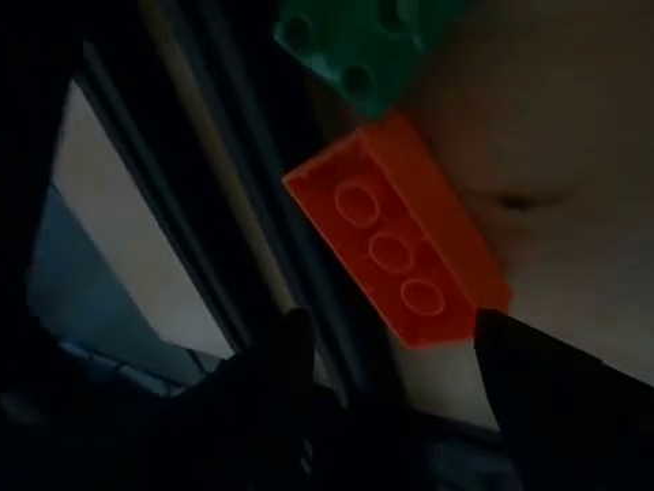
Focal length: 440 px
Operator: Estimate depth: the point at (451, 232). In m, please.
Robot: It's about 0.112 m away.
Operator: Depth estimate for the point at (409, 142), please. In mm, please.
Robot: Its depth is about 110 mm.
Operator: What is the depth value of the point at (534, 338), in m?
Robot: Roughly 0.081 m.
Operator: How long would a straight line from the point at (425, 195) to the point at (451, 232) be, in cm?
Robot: Just about 1.2 cm.
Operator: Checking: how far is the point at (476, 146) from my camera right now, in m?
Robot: That's 0.108 m.
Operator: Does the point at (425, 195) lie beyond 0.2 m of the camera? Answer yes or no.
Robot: no
